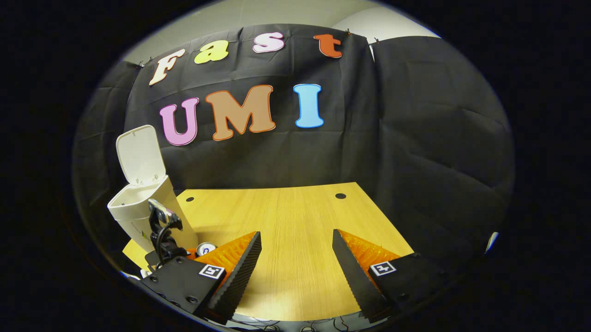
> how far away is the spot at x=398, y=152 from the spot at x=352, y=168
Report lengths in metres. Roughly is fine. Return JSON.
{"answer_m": 0.31}
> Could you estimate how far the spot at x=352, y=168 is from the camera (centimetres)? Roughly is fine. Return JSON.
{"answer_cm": 87}
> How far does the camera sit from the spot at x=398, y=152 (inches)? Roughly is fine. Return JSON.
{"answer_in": 27}
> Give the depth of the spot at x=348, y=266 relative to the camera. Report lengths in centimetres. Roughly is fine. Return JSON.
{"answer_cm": 10}
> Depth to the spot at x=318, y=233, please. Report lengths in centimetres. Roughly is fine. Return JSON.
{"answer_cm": 48}
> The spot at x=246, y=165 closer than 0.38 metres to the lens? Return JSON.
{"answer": false}
